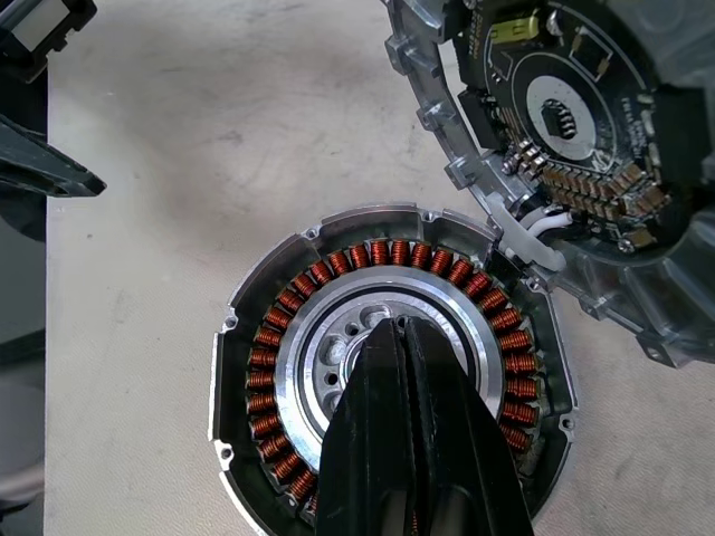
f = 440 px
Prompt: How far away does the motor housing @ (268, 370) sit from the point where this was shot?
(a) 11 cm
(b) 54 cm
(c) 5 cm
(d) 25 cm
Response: (a) 11 cm

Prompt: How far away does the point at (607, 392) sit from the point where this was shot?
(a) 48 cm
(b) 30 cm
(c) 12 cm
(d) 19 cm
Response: (c) 12 cm

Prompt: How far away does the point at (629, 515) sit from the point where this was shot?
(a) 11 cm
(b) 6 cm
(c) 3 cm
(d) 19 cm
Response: (a) 11 cm

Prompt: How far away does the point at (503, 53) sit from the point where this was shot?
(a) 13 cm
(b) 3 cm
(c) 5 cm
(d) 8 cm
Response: (d) 8 cm

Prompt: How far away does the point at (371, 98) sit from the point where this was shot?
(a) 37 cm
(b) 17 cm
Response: (b) 17 cm

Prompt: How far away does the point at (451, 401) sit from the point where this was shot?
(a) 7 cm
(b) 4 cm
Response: (a) 7 cm

